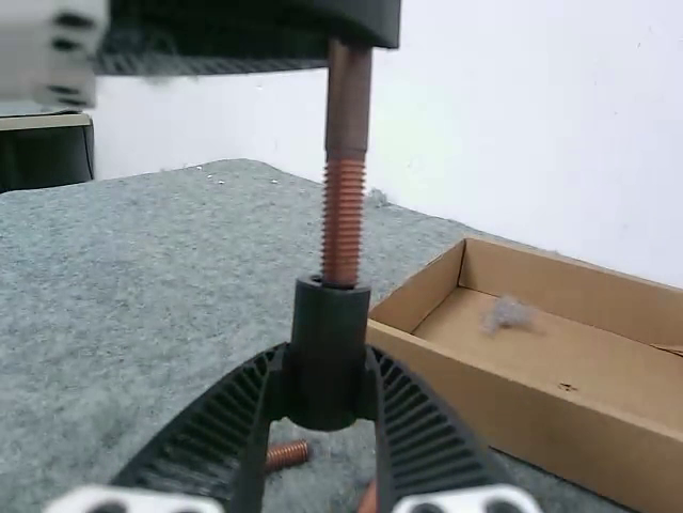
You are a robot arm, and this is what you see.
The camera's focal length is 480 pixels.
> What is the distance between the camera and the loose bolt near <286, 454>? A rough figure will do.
20 cm.
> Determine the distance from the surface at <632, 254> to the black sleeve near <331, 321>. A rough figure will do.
37 cm.
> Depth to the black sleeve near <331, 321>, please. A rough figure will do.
11 cm.
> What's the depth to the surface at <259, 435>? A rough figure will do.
10 cm.
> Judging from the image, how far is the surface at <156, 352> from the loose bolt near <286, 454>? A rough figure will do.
11 cm.
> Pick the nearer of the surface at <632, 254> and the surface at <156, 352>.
The surface at <156, 352>.
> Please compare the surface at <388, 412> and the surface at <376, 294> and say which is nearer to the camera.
The surface at <388, 412>.
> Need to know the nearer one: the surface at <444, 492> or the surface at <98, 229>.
The surface at <444, 492>.
